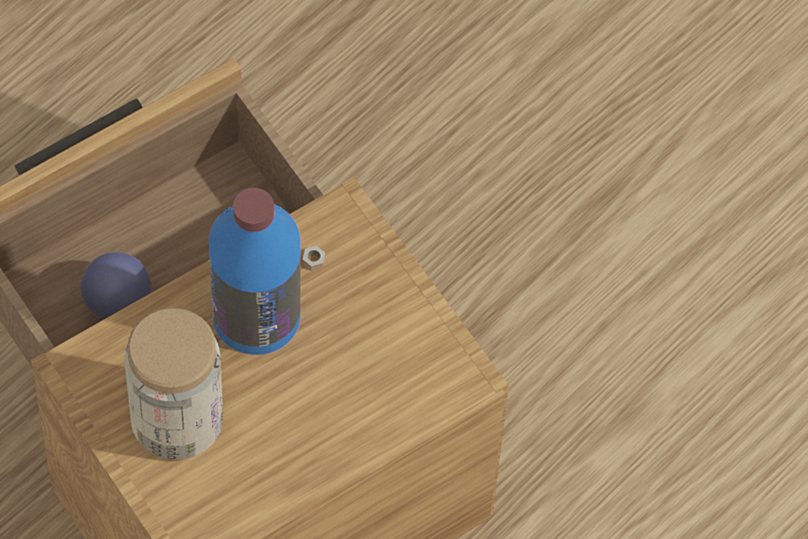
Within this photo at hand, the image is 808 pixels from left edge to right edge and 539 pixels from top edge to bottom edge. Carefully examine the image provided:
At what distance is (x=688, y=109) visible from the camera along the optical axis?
306.2 centimetres

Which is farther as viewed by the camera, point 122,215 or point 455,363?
point 122,215

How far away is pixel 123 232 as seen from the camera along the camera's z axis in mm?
2843

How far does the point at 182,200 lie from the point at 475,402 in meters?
0.352

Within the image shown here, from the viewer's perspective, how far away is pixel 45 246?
2829 millimetres

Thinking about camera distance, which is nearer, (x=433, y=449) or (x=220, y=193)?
(x=433, y=449)

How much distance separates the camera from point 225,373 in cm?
266.0

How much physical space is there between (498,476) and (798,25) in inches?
20.62

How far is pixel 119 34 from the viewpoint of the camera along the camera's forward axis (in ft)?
10.112

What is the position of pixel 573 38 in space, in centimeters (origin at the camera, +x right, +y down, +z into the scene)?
(15.2, -20.7, 309.3)

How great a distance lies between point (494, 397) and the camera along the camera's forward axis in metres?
2.656

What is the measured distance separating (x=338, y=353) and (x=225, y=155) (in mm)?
280

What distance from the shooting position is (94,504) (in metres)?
2.739

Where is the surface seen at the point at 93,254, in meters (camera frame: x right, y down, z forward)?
(-0.255, -0.012, 2.832)

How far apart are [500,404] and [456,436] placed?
1.65 inches

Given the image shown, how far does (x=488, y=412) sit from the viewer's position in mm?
2671
